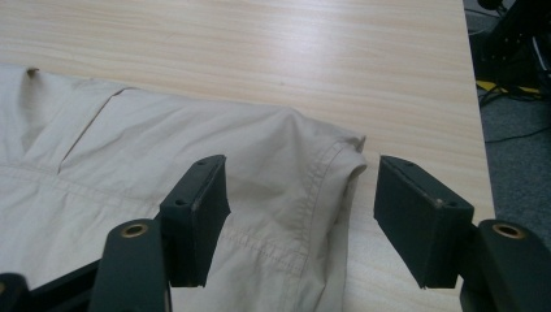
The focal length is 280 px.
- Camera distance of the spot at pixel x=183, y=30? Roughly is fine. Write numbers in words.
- Eleven inches.
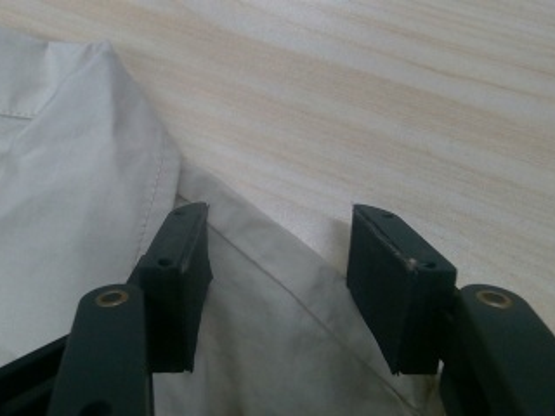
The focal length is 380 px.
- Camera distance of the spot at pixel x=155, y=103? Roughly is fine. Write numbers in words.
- Five inches.
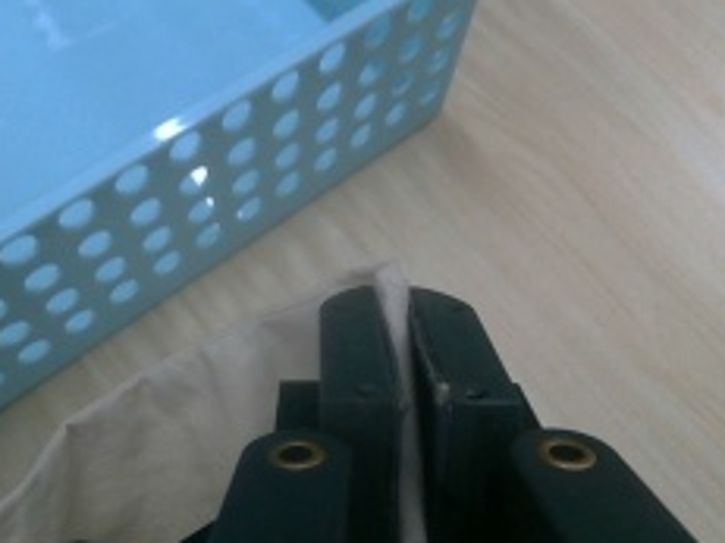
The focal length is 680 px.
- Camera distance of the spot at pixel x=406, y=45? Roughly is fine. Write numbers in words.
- Eight inches.
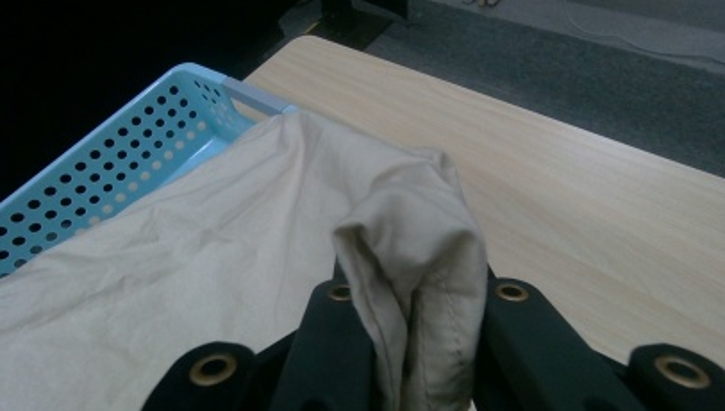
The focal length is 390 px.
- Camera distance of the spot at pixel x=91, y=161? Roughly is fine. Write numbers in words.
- Thirteen inches.
